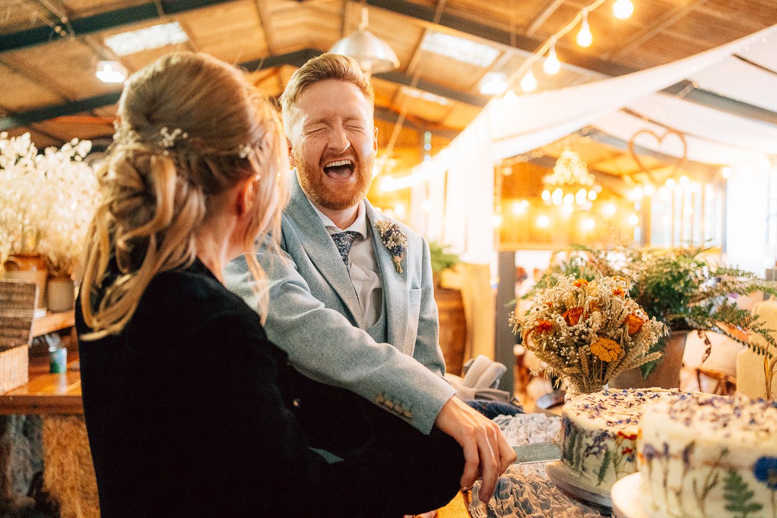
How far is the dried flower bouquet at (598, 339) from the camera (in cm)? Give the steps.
Edge pixels: (559, 277), (638, 366)
Physical span ≈ 27.5 cm
Span in pixels = √((638 - 559)² + (366 - 277)²) = 119 px
Focal length ≈ 520 px
Depth = focal length × physical span / span in pixels = 520 × 27.5 / 119 = 120.2 cm
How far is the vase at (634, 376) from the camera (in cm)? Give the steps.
Edge pixels: (613, 387), (686, 330)
Physical span ≈ 27.5 cm
Span in pixels = √((686 - 613)² + (387 - 330)²) = 93 px
Depth = focal length × physical span / span in pixels = 520 × 27.5 / 93 = 153.8 cm
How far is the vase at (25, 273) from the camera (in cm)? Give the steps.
Edge pixels: (36, 254), (36, 307)
Physical span ≈ 25.1 cm
Span in pixels = 307 - 254 = 53 px
Depth = focal length × physical span / span in pixels = 520 × 25.1 / 53 = 246.3 cm
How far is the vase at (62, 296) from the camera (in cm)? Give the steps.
Edge pixels: (61, 275), (61, 311)
Physical span ≈ 18.2 cm
Span in pixels = 311 - 275 = 36 px
Depth = focal length × physical span / span in pixels = 520 × 18.2 / 36 = 262.9 cm
